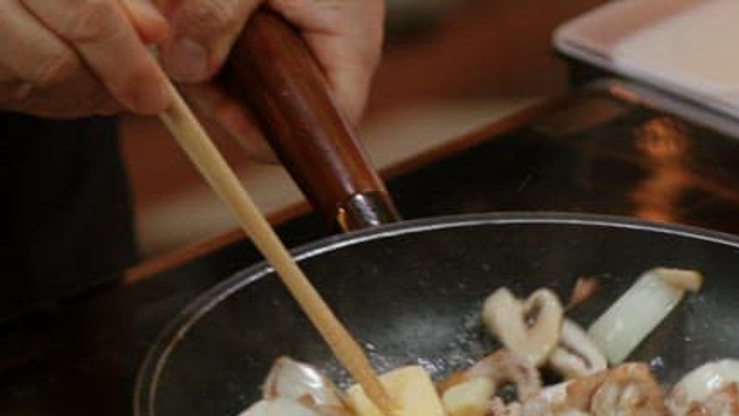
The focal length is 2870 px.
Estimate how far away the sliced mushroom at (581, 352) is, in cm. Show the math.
Endpoints: (564, 319), (605, 370)
Physical span ≈ 2.4 cm
Span in pixels = √((605 − 564)² + (370 − 319)²) = 65 px
Depth = focal length × physical span ÷ span in pixels = 2870 × 2.4 ÷ 65 = 106.0 cm
